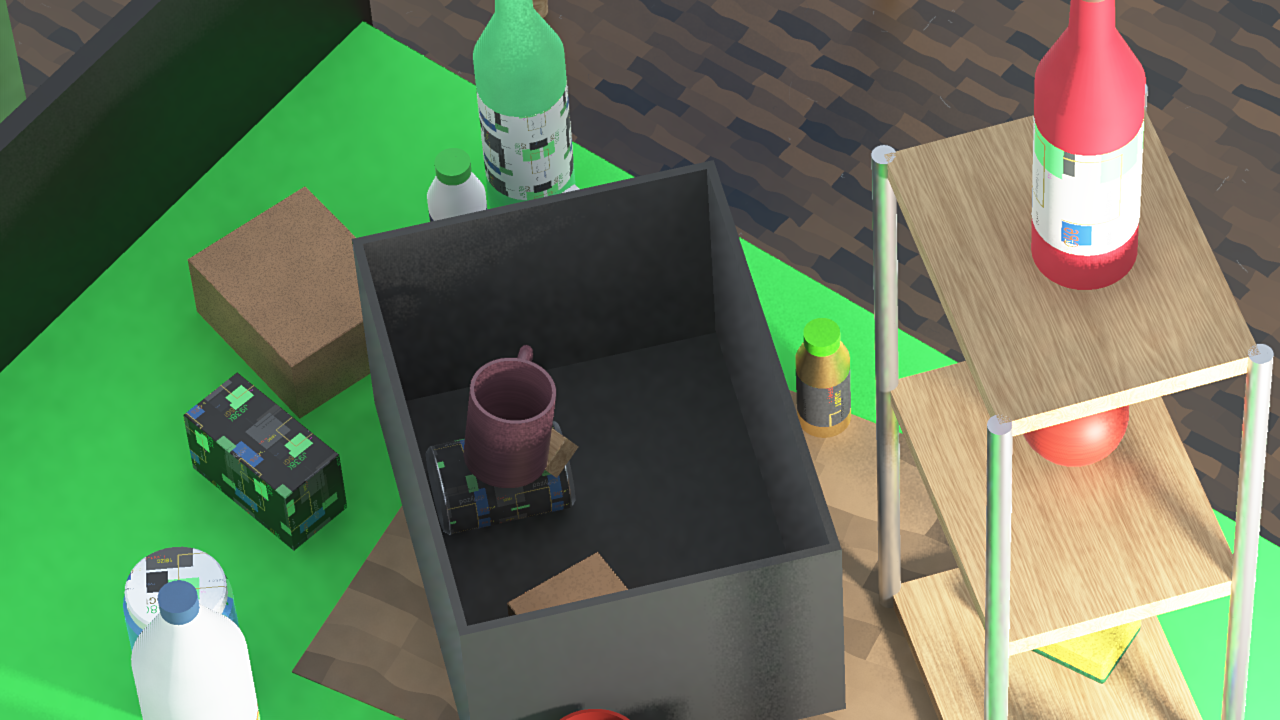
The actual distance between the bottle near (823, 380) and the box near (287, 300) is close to 0.46 meters.
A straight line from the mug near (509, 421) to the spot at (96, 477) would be 0.42 meters long.
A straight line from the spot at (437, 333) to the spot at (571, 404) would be 0.13 meters long.
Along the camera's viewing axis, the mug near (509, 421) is 4.25 meters out.
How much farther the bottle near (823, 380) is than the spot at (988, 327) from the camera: 0.59 meters.
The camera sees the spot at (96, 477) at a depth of 4.48 meters.
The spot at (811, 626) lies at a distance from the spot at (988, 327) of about 0.46 meters.
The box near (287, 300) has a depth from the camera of 4.49 meters.
